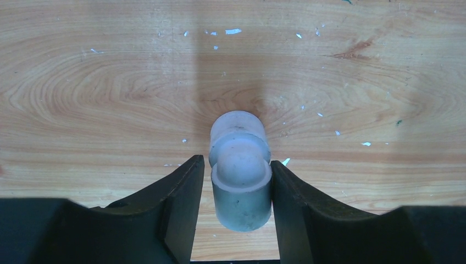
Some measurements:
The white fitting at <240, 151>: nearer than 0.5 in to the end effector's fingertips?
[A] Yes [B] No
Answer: [B]
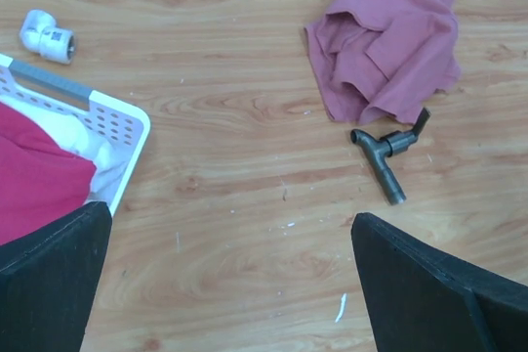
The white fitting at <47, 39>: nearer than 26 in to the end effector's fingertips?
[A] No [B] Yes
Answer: [B]
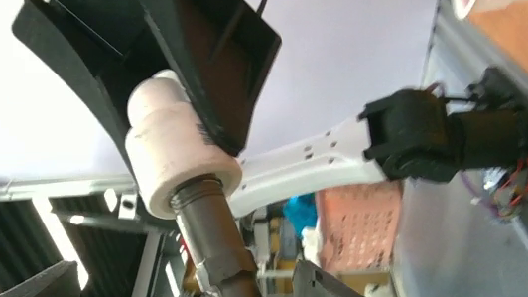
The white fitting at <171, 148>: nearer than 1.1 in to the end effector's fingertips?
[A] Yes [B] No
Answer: [B]
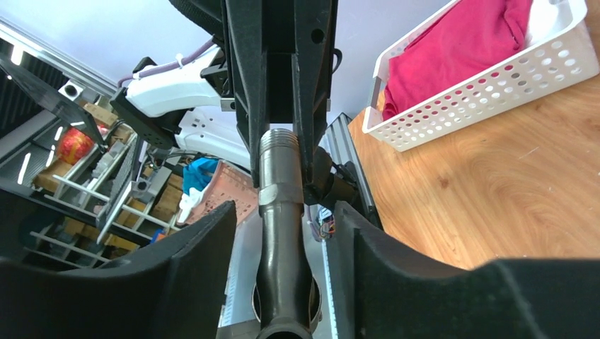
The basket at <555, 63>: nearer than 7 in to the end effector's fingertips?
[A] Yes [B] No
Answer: [B]
